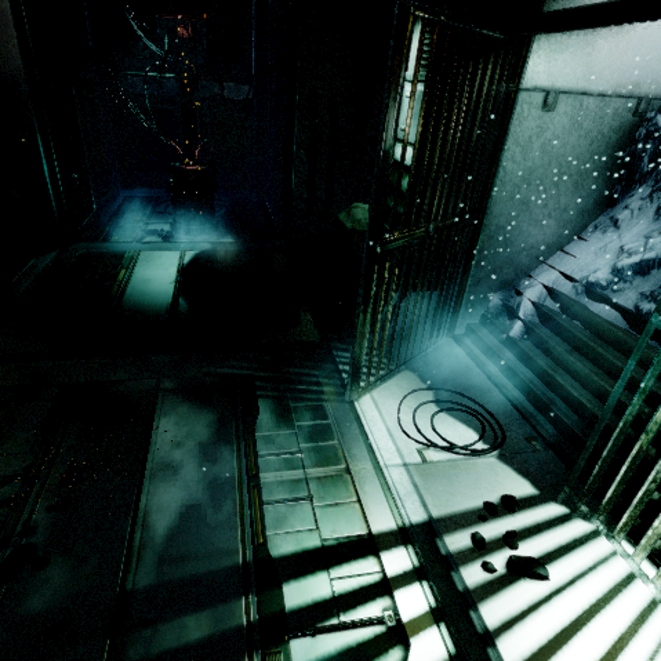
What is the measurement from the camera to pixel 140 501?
293 centimetres

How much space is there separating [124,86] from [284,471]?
9.50m

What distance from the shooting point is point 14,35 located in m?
5.65

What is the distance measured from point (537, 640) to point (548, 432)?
184 cm

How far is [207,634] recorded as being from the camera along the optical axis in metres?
2.27

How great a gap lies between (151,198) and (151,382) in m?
7.64

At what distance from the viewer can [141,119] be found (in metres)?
8.02

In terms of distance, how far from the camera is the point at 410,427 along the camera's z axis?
3886 mm

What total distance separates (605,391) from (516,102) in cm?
268

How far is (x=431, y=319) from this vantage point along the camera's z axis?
4.67 m

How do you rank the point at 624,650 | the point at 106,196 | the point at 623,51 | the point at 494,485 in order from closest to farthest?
1. the point at 624,650
2. the point at 494,485
3. the point at 623,51
4. the point at 106,196

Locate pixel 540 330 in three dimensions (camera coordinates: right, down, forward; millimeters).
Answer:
(2123, 6, 4622)

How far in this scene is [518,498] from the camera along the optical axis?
3.30 meters

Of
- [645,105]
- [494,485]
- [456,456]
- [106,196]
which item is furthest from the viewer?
[106,196]

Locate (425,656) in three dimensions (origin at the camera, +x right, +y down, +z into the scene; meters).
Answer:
(0.49, 1.71, 2.32)

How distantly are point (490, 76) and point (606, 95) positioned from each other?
4.05 ft

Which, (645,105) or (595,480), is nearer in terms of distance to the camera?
(595,480)

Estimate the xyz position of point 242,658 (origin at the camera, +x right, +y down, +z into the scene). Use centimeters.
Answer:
(-45, 167, 219)

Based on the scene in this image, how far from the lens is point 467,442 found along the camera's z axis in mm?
3786

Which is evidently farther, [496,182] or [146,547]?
[496,182]

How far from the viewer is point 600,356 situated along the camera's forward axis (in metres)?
4.04

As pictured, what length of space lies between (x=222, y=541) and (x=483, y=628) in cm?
158

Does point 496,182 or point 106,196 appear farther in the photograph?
point 106,196
